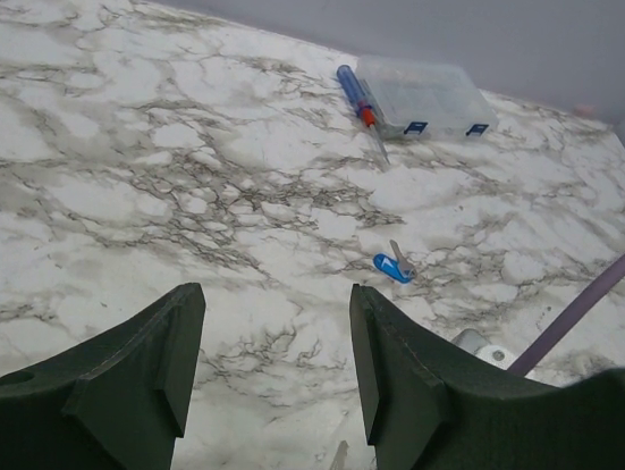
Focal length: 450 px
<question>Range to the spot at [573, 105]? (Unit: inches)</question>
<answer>34.7 inches</answer>
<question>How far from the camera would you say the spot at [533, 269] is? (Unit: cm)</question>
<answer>59.7 centimetres</answer>
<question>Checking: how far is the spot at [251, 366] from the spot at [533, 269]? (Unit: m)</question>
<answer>0.409 metres</answer>
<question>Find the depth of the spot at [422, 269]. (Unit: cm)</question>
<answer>52.8 centimetres</answer>
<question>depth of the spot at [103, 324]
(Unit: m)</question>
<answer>0.368 metres</answer>
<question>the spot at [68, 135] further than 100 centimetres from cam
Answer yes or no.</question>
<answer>No</answer>
